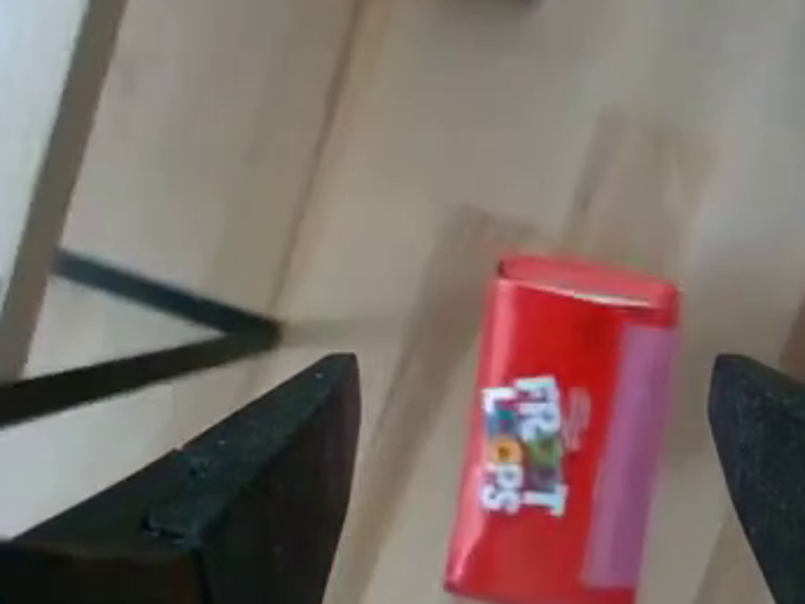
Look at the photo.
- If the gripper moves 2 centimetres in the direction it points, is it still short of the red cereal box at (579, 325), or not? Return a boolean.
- true
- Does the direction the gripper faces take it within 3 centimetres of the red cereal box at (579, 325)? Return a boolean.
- true
